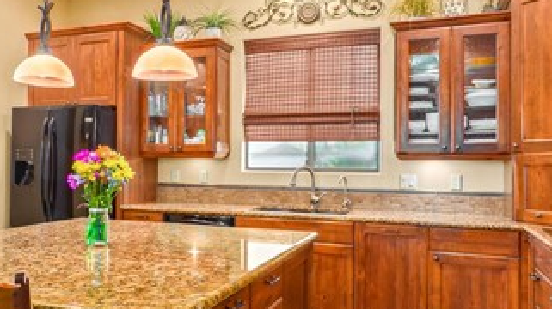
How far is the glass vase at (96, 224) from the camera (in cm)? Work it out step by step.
Endpoints: (98, 207), (97, 246)
Actual span ~ 18.0 cm
Span in pixels = sqrt((98 - 97)**2 + (246 - 207)**2) = 39 px
Focal length ~ 530 px
Depth = focal length * actual span / span in pixels = 530 * 18.0 / 39 = 244.6 cm
